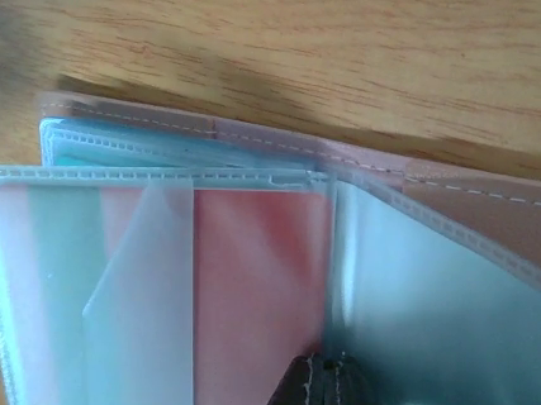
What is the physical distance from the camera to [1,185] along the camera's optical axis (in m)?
0.08

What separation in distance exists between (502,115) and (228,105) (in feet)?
0.17

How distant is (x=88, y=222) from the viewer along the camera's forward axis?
85mm

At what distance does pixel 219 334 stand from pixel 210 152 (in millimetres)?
34

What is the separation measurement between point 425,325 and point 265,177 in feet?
0.11

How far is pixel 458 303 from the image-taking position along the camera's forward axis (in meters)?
0.07

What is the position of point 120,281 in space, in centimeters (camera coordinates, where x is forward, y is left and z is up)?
(9.0, 2.6, -1.4)

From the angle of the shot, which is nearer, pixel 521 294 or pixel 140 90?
pixel 521 294

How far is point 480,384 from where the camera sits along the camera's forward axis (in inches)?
2.79

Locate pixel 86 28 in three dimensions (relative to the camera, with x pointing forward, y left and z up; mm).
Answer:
(119, 42, 40)

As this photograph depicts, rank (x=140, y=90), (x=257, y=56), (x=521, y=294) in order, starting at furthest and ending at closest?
(x=140, y=90) → (x=257, y=56) → (x=521, y=294)

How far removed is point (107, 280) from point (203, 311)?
0.02 metres

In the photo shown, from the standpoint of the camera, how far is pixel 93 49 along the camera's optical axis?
0.394ft

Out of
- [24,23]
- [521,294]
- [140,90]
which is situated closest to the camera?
[521,294]

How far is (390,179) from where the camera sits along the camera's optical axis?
0.08 metres

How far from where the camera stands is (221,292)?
8.9cm

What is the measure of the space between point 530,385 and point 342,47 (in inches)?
2.29

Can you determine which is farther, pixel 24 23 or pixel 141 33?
pixel 24 23

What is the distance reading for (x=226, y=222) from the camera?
84mm

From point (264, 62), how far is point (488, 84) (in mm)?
40

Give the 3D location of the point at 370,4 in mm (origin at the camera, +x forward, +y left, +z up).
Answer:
(75, -15, 30)

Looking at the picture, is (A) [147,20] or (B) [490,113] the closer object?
(B) [490,113]

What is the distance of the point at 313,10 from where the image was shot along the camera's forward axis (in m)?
0.08
